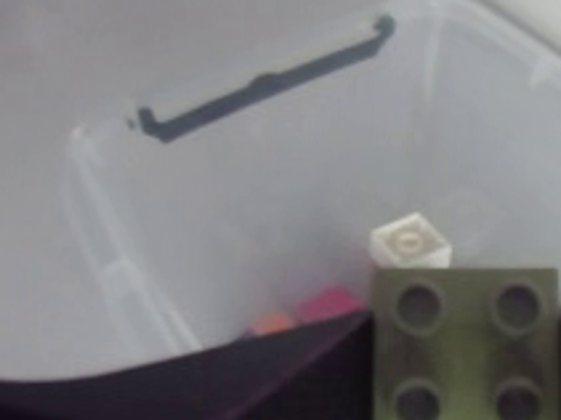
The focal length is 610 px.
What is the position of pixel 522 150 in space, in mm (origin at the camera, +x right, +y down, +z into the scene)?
(103, -26, 244)

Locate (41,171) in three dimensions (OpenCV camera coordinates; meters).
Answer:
(-0.198, -0.027, 0.466)

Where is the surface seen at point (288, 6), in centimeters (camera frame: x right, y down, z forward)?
(0.1, -20.7, 60.2)

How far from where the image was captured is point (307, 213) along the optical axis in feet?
0.988

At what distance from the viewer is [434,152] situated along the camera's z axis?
300mm

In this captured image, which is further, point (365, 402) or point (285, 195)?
point (285, 195)

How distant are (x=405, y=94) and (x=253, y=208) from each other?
90 mm

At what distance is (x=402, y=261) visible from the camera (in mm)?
316

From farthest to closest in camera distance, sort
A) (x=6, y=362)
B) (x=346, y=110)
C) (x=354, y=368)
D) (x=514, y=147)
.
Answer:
(x=6, y=362)
(x=346, y=110)
(x=514, y=147)
(x=354, y=368)

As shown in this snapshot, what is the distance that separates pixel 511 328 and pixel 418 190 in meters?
0.239

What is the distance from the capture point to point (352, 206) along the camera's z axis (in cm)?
31.3

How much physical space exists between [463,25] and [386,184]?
0.099 m

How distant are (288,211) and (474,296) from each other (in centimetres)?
20.3

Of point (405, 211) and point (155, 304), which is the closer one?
point (155, 304)

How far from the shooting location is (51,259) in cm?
40.7

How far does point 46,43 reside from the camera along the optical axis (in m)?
0.592

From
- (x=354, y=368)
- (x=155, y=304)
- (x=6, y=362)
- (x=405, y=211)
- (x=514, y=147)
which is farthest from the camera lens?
(x=6, y=362)

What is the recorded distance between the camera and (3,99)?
0.535 metres

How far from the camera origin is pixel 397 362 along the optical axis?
0.313 ft

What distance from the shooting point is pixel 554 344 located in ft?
0.288

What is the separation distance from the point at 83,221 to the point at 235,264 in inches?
4.42

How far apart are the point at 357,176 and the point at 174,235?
0.323 ft
